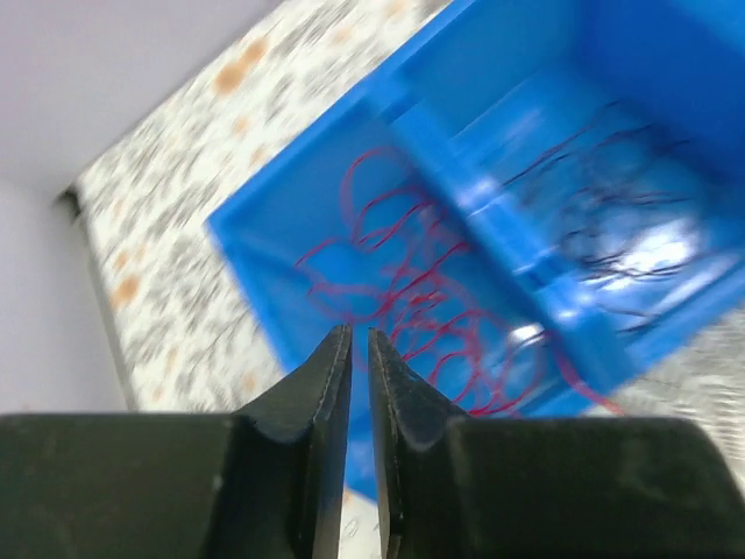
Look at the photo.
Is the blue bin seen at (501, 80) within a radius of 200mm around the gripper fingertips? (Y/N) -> N.
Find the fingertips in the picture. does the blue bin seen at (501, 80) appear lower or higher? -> Higher.
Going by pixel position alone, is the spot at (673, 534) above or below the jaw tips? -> Below.
